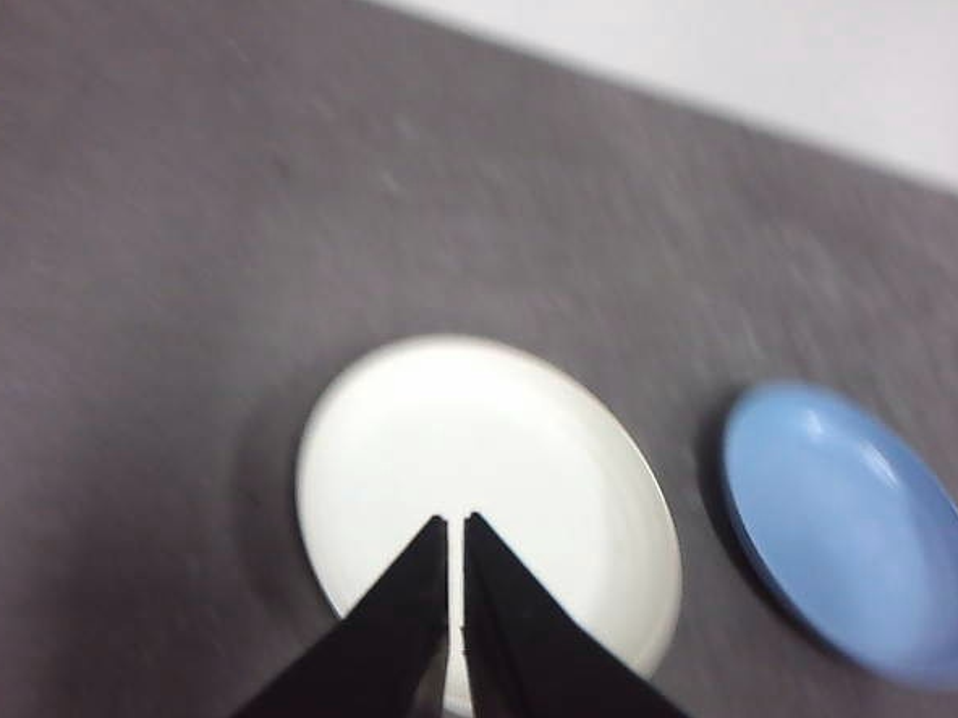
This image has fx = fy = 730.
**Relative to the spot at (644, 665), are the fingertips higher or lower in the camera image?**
Higher

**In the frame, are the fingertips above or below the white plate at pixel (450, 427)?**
Below

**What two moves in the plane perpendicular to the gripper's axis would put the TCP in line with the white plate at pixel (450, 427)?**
0.005 metres left, 0.106 metres down

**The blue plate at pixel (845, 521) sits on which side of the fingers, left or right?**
Right

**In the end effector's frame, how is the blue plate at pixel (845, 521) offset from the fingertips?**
0.254 metres right, 0.199 metres down, 0.313 metres forward

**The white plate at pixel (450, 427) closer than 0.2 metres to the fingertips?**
No

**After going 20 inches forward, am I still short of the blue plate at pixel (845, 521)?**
No

